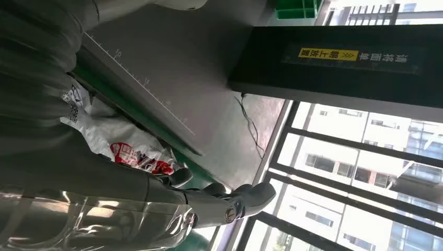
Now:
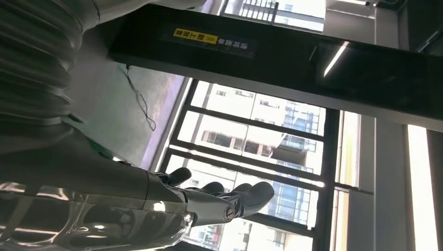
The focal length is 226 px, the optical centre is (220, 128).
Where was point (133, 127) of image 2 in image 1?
[243, 156]
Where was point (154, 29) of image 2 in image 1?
[275, 53]
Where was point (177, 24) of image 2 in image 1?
[300, 43]
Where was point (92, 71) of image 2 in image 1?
[213, 103]
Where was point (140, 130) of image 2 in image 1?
[250, 159]
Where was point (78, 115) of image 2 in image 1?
[198, 148]
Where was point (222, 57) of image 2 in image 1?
[368, 77]
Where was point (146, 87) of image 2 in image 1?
[257, 113]
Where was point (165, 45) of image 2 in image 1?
[289, 69]
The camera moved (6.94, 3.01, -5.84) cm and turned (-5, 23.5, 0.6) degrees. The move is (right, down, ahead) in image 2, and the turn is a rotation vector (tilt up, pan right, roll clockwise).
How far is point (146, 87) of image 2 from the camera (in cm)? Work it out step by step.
In image 1: (257, 113)
Lens distortion: small
Corrected for the turn = (257, 113) rotated by (5, -23.5, -0.6) degrees = (162, 92)
Parallax in x = 162 − 146 = 16 px
Pixels from centre = 162 − 220 = -58 px
Depth = (focal length × move right − pixels from centre × move ahead) ÷ parallax = (226 × 6.94 − (-58) × (-5.84)) ÷ 16 = (1568.44 − 338.72) ÷ 16 = 1229.72 ÷ 16 = 76.9 cm
